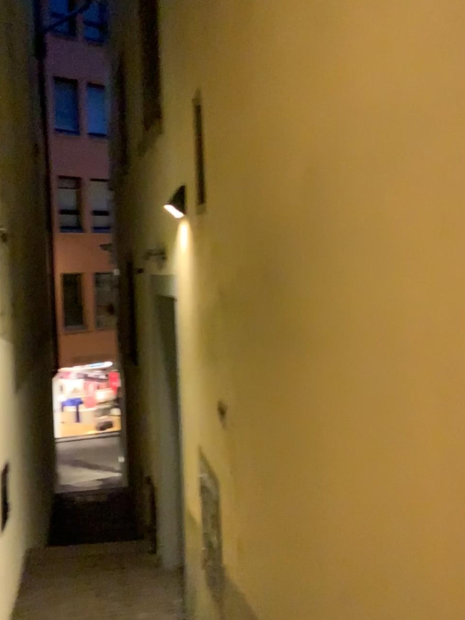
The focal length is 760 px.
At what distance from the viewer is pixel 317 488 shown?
2.18m

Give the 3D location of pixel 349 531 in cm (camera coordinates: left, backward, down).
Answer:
(-29, -189, 54)

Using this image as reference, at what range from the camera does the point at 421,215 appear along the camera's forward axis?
1.40m

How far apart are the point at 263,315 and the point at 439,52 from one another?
1646 mm

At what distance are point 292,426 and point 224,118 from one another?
129cm

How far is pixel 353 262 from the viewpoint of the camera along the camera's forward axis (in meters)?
1.78

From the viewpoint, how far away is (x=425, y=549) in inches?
58.3

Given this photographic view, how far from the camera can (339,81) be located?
1805 millimetres

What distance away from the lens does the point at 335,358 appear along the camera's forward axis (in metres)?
1.95

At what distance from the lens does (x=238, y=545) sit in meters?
3.30

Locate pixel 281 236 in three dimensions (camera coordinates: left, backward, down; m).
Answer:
(-0.15, -2.30, -0.22)

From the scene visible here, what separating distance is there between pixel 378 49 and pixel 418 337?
23.7 inches

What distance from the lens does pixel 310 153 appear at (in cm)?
205

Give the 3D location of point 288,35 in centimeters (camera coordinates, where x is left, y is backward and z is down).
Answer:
(-16, -215, -79)

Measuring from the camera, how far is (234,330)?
318 cm
